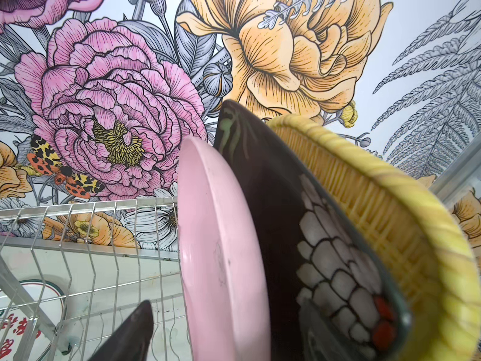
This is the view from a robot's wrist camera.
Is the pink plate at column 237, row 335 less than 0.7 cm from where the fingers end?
no
